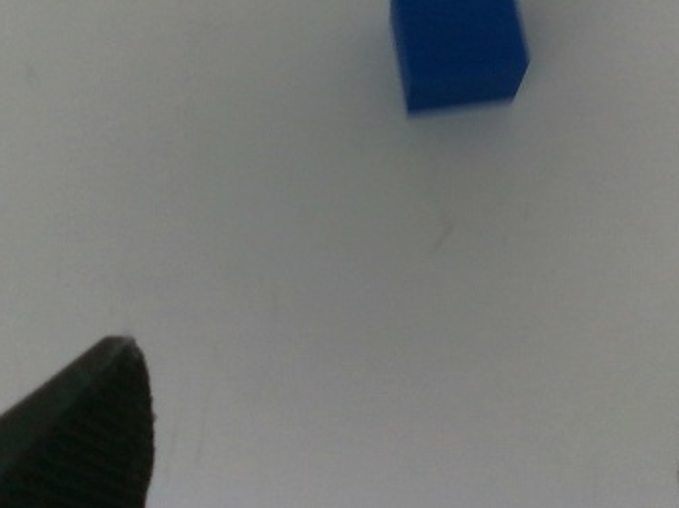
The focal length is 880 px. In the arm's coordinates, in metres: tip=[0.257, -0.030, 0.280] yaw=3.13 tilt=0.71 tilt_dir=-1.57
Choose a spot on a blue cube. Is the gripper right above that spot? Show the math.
Blue cube: at (454, 4)
Going straight down, the gripper lands at: (391, 471)
Offset right in the picture ~ 0.026 m
Offset up in the picture ~ 0.181 m
Picture right, in the arm's axes = (cos(yaw), sin(yaw)) = (cos(3.13), sin(3.13)) = (-1.000, 0.012)
Picture up, in the arm's axes = (-sin(yaw), cos(yaw)) = (-0.012, -1.000)
Move = offset right * picture right + offset up * picture up = 0.026 * (-1.000, 0.012) + 0.181 * (-0.012, -1.000) = (-0.028, -0.181) m
Goal = tip + move = (0.257, -0.030) + (-0.028, -0.181) = (0.229, -0.211) m
Length of the move = sqrt((-0.028)**2 + (-0.181)**2) = 0.183 m
Lined up (within 0.02 m)? 0.183 >= 0.02, so no
